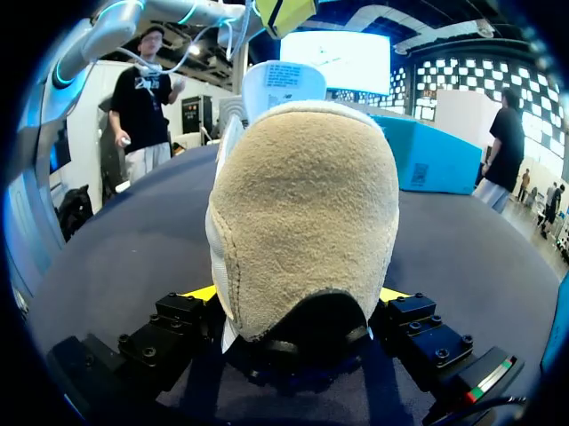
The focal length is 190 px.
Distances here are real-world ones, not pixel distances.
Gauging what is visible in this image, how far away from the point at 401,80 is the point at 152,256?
24.371 ft

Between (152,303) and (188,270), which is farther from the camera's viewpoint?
(188,270)

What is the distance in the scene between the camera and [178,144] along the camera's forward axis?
3375 mm

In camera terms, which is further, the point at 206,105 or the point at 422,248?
the point at 206,105

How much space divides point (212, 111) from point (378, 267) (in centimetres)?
550.4

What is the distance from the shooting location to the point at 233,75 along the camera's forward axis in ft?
14.732

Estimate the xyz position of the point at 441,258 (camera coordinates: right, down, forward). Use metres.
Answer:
(0.162, 0.046, 0.161)

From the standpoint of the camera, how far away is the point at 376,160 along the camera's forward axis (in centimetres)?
5.6

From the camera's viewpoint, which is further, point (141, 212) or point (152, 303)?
point (141, 212)

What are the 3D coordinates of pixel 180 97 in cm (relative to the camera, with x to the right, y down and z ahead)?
(-305.5, -319.4, 345.4)

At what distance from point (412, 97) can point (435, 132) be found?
22.744 ft

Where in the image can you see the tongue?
(283, 82)

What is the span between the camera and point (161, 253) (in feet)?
0.512

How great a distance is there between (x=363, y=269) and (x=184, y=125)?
555.7cm

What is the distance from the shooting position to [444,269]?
0.481 feet

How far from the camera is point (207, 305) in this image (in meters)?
0.077

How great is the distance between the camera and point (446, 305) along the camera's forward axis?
0.109 meters

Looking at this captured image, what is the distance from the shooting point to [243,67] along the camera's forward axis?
14.206ft
